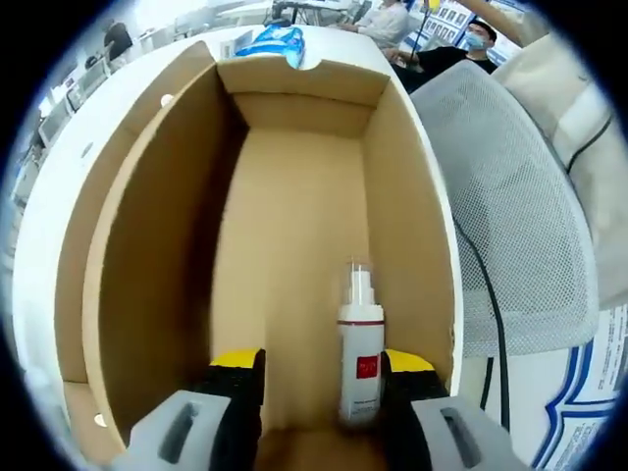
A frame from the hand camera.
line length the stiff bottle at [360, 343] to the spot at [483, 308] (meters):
0.164
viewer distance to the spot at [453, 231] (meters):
0.082
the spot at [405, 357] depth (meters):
0.093
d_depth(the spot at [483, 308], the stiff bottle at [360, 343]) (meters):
0.055
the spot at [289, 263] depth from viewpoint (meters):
0.154
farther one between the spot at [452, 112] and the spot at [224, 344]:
spot at [452, 112]
